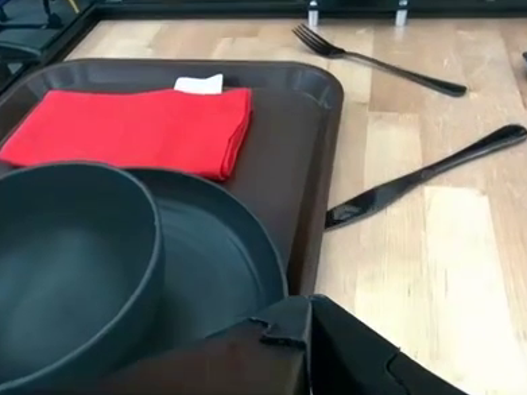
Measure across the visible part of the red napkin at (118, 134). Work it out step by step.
Actual size ≈ 22.8 cm
Opposite edges: (12, 134), (244, 134)
Size in pixels = 244 - 12 = 232 px
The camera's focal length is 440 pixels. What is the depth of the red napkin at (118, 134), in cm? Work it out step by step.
Depth = focal length · actual size / size in pixels = 440 · 22.8 / 232 = 43.2 cm
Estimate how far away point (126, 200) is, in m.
0.263
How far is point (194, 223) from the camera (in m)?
0.318
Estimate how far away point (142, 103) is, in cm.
43.8
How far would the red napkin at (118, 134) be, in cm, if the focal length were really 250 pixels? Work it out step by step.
Depth = focal length · actual size / size in pixels = 250 · 22.8 / 232 = 24.6 cm
